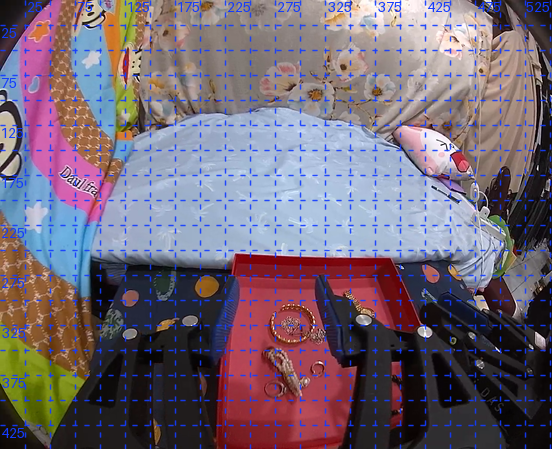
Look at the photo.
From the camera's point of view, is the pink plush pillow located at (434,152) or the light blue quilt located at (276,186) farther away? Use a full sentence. Between the pink plush pillow located at (434,152) and the light blue quilt located at (276,186), the one that lies farther from the camera is the pink plush pillow.
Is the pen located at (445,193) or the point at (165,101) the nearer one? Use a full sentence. Between the point at (165,101) and the pen located at (445,193), the nearer to the camera turns out to be the pen located at (445,193).
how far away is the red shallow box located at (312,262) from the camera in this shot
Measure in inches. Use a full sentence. Looking through the camera, the red shallow box located at (312,262) is about 11.6 inches away.
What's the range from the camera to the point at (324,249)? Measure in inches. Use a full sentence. The camera sees the point at (324,249) at a depth of 12.8 inches.
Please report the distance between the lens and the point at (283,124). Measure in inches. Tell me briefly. The point at (283,124) sits 33.0 inches from the camera.
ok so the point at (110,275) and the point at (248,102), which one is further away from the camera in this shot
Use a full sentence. Of the point at (110,275) and the point at (248,102), the more remote from the camera is the point at (248,102).
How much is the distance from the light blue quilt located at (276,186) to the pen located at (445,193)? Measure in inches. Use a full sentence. The direct distance between the light blue quilt located at (276,186) and the pen located at (445,193) works out to 26.3 inches.
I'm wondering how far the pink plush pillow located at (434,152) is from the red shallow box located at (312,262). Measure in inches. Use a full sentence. The pink plush pillow located at (434,152) lies at a distance from the red shallow box located at (312,262) of about 33.5 inches.
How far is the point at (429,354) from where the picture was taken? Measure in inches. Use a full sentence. Relative to the camera, the point at (429,354) sits at a depth of 2.0 inches.
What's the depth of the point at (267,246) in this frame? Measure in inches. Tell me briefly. The depth of the point at (267,246) is 12.6 inches.
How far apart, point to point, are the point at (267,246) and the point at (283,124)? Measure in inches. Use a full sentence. The point at (267,246) and the point at (283,124) are 27.4 inches apart.
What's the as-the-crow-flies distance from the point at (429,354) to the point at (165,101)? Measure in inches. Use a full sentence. The estimated distance from the point at (165,101) to the point at (429,354) is 44.6 inches.
